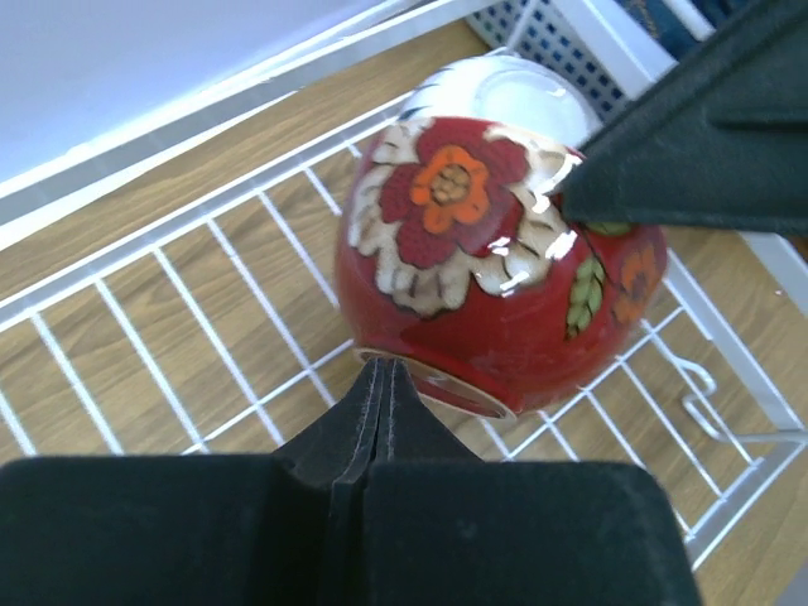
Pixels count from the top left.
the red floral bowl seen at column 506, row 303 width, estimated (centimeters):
9
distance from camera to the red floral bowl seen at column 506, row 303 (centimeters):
12
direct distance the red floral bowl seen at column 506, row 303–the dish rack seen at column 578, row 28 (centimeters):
18
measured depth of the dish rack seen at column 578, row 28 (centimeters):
23
